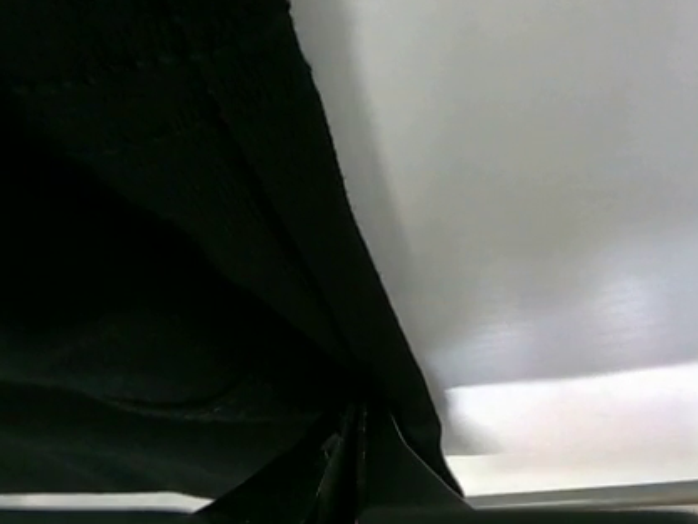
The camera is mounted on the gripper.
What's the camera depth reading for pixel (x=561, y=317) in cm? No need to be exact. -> 11 centimetres.
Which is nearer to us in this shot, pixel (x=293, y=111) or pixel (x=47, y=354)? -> Pixel (x=293, y=111).
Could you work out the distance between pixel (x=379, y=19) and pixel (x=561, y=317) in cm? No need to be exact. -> 6 centimetres.
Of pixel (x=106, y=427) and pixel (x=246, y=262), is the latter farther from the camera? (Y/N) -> N.
